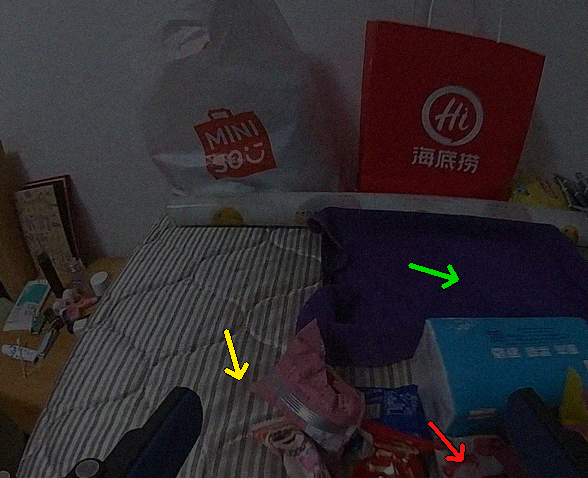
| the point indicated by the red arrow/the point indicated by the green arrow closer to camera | The point indicated by the red arrow |
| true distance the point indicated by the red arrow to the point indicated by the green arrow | 0.232 metres |
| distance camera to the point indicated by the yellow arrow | 0.277 metres |
